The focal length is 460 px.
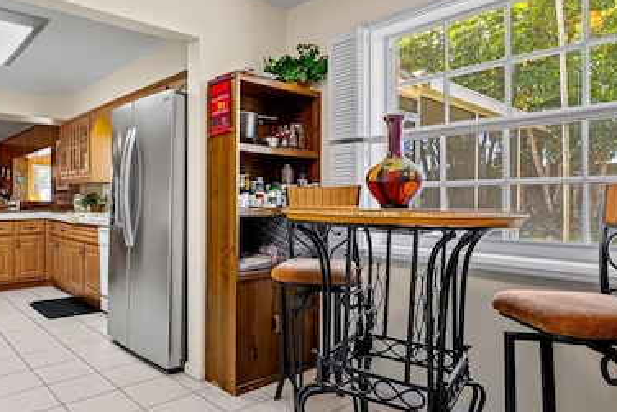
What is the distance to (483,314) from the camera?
2453 millimetres

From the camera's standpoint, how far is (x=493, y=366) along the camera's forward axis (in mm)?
2427

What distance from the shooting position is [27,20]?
126 inches

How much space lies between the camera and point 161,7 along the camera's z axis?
2661 millimetres

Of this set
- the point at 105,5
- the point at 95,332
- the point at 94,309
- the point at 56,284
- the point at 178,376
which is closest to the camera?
the point at 105,5

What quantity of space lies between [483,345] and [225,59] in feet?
7.45

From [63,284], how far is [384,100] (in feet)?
13.5

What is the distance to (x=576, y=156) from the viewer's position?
2.33 m

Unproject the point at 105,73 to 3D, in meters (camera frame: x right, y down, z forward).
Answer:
(-2.25, -1.47, 4.77)

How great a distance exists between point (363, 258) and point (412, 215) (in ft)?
5.02

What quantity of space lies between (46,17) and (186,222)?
1.95 meters

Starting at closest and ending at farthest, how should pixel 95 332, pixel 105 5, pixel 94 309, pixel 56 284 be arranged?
1. pixel 105 5
2. pixel 95 332
3. pixel 94 309
4. pixel 56 284

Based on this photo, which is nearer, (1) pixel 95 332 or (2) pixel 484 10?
(2) pixel 484 10

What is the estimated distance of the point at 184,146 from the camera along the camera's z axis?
116 inches

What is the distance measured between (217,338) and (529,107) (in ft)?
6.99

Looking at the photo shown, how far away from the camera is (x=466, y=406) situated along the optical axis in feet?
8.42

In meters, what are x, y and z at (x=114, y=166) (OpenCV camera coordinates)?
(-1.48, -0.30, 3.29)

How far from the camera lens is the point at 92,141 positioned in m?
5.19

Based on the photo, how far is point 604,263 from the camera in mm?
1934

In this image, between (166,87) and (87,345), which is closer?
(87,345)

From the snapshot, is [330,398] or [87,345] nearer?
[330,398]

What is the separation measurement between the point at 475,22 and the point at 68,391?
313 centimetres

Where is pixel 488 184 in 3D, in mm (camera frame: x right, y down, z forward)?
(931, -116, 2605)
